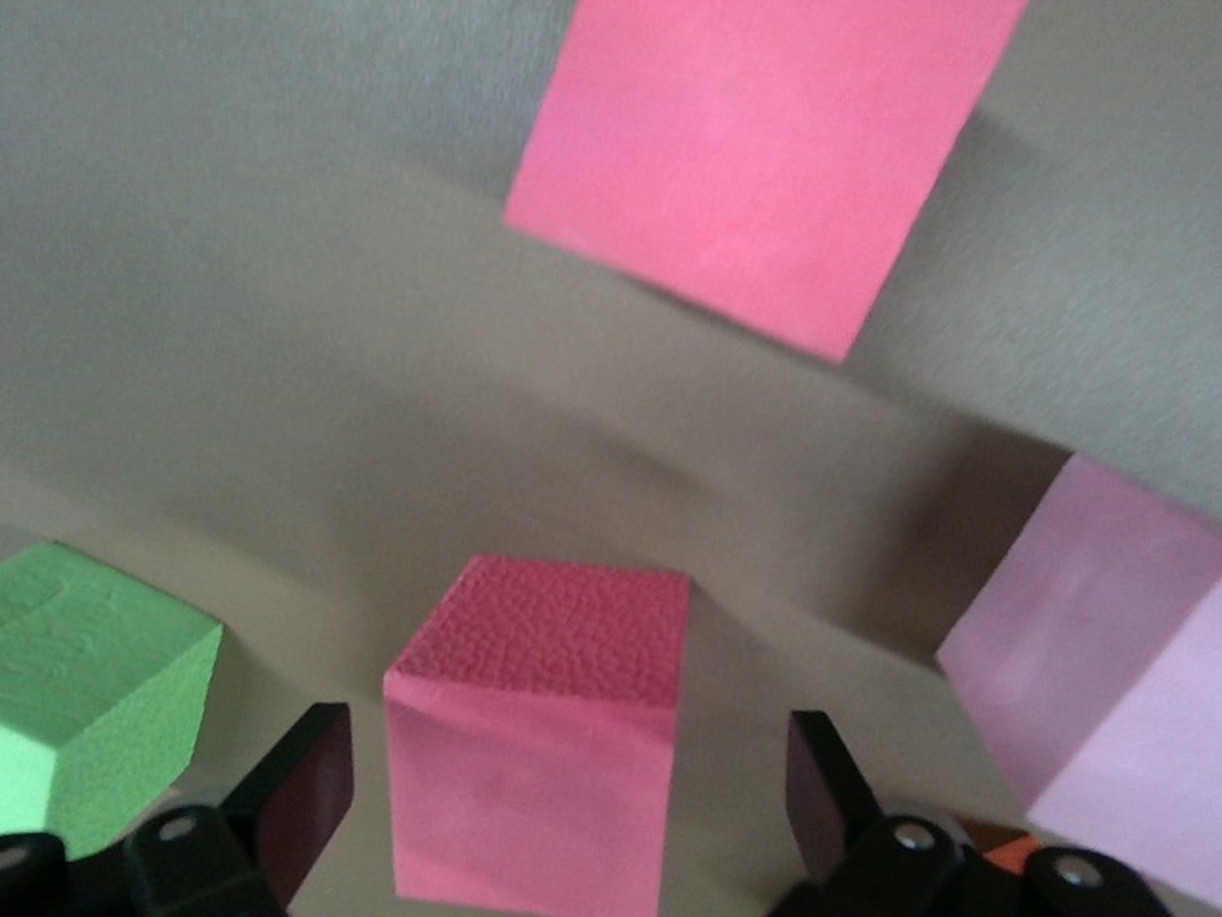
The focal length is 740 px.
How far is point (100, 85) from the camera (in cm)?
17.9
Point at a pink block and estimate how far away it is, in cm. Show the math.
Location: (531, 696)
Endpoints: (388, 722), (673, 750)
Span in the image = √((673 − 388)² + (750 − 722)²) = 286 px
True span ≈ 5.8 cm
Distance from the camera = focal length × true span / span in the image = 740 × 5.8 / 286 = 15.0 cm
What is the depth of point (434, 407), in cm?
19.3
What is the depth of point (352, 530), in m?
0.208
